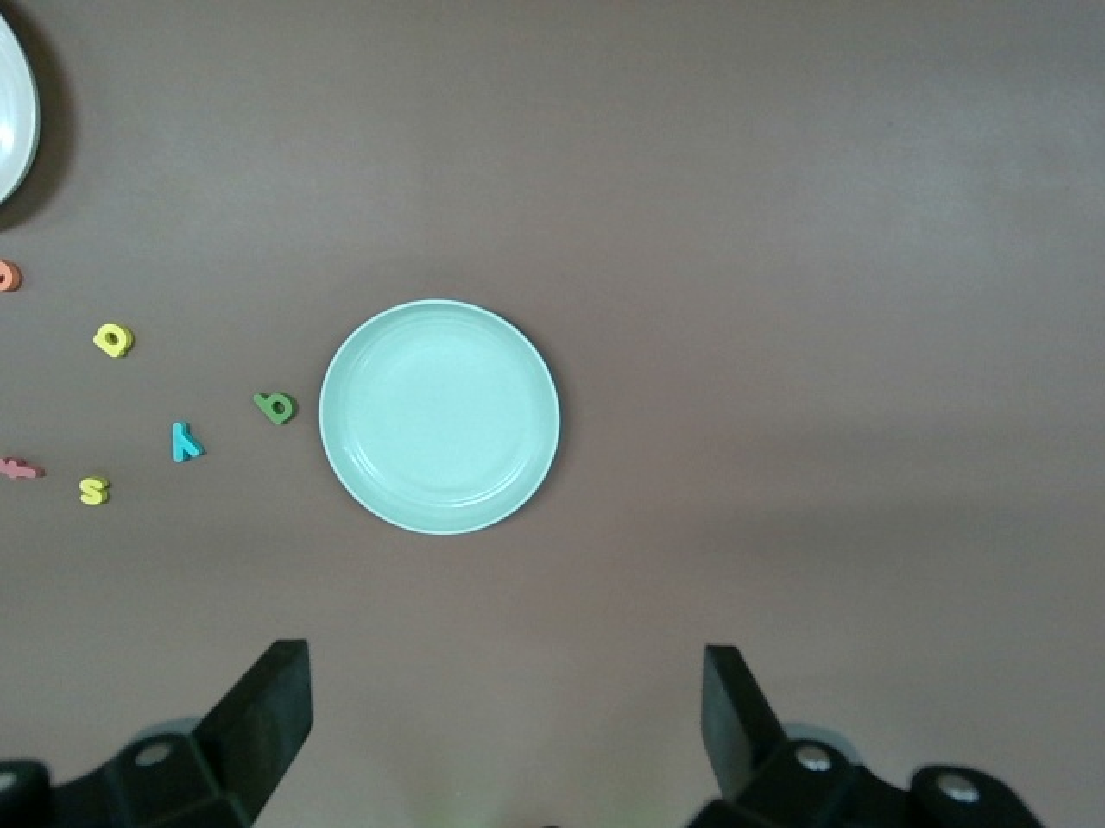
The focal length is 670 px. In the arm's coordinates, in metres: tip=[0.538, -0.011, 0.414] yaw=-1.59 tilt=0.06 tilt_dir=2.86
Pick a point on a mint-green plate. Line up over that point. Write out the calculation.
Mint-green plate: at (439, 409)
Going straight down, the gripper lands at: (546, 406)
Offset right in the picture ≈ -0.091 m
Offset up in the picture ≈ -0.005 m
Picture right, in the arm's axes = (cos(yaw), sin(yaw)) = (cos(-1.59), sin(-1.59)) = (-0.019, -1.000)
Picture up, in the arm's axes = (-sin(yaw), cos(yaw)) = (1.000, -0.019)
Move = offset right × picture right + offset up × picture up = -0.091 × (-0.019, -1.000) + (-0.005) × (1.000, -0.019) = (-0.003, 0.091) m
New position = tip + move = (0.538, -0.011) + (-0.003, 0.091) = (0.535, 0.080) m
Distance to move = √((-0.003)² + 0.091²) = 0.091 m
Lined up to begin with (within 0.02 m)? 0.091 ≥ 0.02, so no
